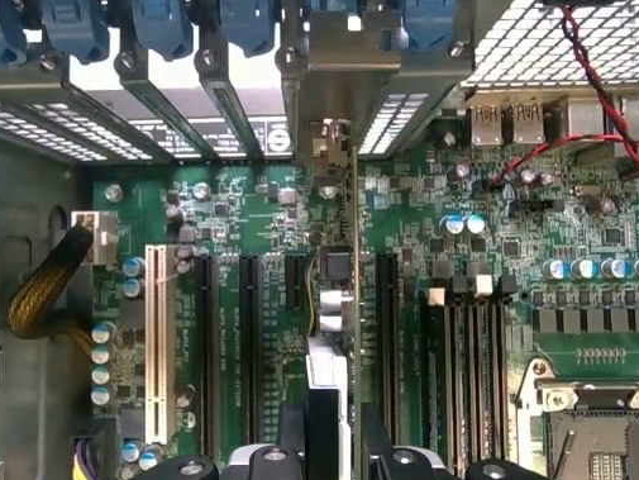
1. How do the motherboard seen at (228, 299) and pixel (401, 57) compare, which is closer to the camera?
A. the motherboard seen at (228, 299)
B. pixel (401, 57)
B
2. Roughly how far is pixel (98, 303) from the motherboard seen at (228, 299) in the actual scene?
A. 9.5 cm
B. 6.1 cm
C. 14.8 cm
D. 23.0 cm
B
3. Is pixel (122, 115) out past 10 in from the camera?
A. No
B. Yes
A
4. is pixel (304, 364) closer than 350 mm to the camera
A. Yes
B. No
A
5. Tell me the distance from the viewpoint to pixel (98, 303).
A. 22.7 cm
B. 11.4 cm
A
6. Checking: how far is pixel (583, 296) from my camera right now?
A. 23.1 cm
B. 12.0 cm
A
